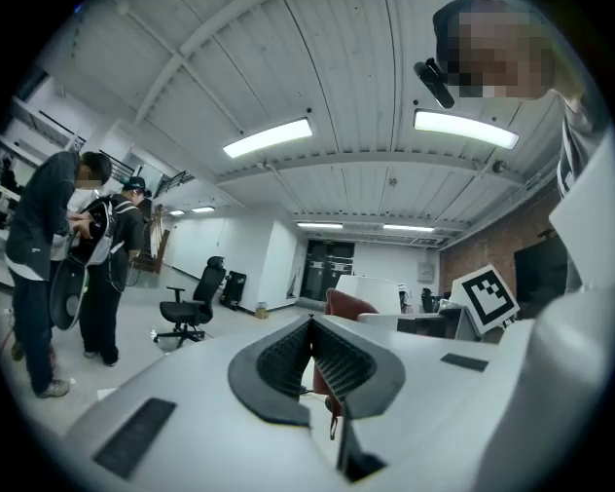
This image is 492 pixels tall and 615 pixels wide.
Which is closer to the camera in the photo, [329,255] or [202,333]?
[202,333]

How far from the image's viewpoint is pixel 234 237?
3811 millimetres

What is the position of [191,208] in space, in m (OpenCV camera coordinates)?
(-4.042, -1.314, 4.238)

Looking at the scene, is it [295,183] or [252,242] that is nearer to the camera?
[295,183]

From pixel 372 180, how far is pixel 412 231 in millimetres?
2462

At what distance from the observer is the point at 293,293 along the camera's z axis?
16.519 ft

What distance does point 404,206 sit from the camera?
2.844m

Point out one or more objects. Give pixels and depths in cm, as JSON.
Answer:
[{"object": "cloth", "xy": [345, 305], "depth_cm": 18.7}]

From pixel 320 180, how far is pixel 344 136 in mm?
1052

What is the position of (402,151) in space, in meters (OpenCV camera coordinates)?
(1.311, -1.304, 1.607)

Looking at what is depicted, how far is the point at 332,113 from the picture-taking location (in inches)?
52.94

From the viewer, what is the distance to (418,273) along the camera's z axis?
13.473 ft

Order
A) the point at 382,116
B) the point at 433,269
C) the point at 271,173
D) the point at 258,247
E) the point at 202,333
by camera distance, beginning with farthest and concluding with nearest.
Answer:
the point at 433,269, the point at 258,247, the point at 271,173, the point at 202,333, the point at 382,116

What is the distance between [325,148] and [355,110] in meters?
0.701

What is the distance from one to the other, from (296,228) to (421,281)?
176.06 inches

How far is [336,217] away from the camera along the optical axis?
3835mm

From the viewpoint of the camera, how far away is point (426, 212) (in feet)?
9.260

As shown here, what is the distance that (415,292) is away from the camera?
4020 millimetres
